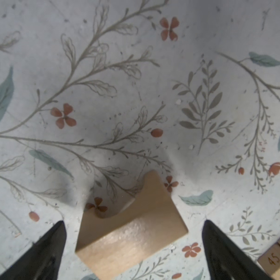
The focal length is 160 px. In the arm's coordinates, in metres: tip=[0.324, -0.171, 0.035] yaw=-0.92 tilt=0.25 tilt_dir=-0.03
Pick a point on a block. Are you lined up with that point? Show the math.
Block: pixel (127, 232)
Going straight down, the gripper lands at: (132, 231)
Offset right in the image: about -0.003 m
Offset up in the image: about 0.006 m
Image right, in the arm's axes = (cos(yaw), sin(yaw)) = (cos(-0.92), sin(-0.92)) = (0.606, -0.796)
Image up, in the arm's axes = (-sin(yaw), cos(yaw)) = (0.796, 0.606)
Move = offset right * image right + offset up * image up = -0.003 * (0.606, -0.796) + 0.006 * (0.796, 0.606) = (0.003, 0.006) m
Goal = tip + move = (0.324, -0.171) + (0.003, 0.006) = (0.327, -0.165) m
Distance to move = sqrt(0.003^2 + 0.006^2) = 0.007 m
Lined up (within 0.02 m)? 0.007 < 0.02, so yes
